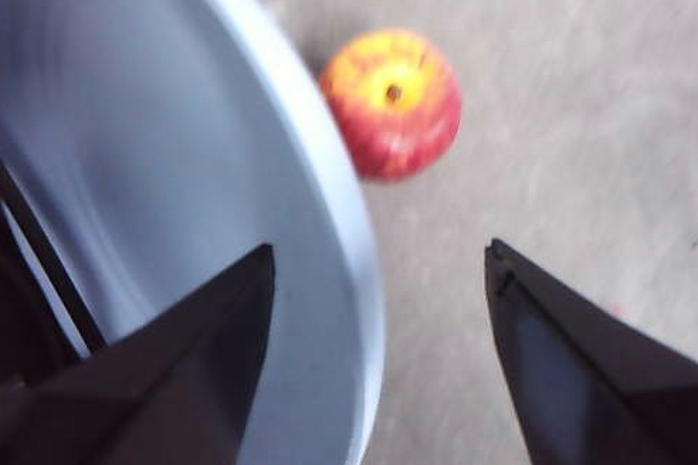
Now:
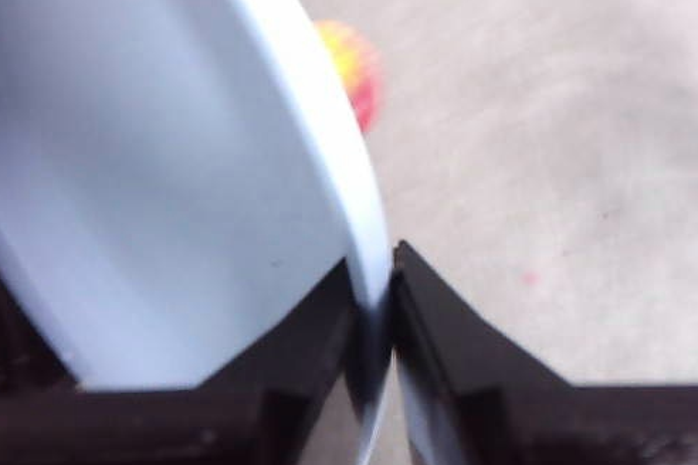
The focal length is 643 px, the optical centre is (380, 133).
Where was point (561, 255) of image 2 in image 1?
[649, 287]
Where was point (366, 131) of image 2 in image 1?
[442, 143]
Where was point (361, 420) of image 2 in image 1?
on the gripper
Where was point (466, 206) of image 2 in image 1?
[546, 229]
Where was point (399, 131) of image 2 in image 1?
[474, 144]
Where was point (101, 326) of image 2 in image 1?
hidden
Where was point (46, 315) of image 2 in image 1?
hidden
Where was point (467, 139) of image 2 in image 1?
[546, 156]
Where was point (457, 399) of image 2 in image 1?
on the gripper
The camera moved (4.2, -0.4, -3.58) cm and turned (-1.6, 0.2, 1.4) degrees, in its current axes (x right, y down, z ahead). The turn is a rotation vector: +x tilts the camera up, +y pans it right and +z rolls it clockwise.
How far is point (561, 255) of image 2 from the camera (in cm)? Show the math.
Match in image 1: (649, 287)
Lens distortion: small
Corrected for the turn = (649, 287) rotated by (1.6, -0.2, -1.4) degrees = (648, 261)
Parallax in x = 648 - 561 = 87 px
Pixels from centre = 648 - 380 = 268 px
Depth = (focal length * move right - pixels from centre * move ahead) / parallax = (643 * 4.2 - 268 * (-3.58)) / 87 = (2700.6 - (-959.44)) / 87 = 3660.04 / 87 = 42.1 cm
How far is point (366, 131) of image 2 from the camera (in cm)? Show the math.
Match in image 1: (442, 143)
Lens distortion: small
Corrected for the turn = (442, 143) rotated by (1.6, -0.2, -1.4) degrees = (440, 124)
Parallax in x = 440 - 366 = 74 px
Pixels from centre = 440 - 380 = 60 px
Depth = (focal length * move right - pixels from centre * move ahead) / parallax = (643 * 4.2 - 60 * (-3.58)) / 74 = (2700.6 - (-214.8)) / 74 = 2915.4 / 74 = 39.4 cm
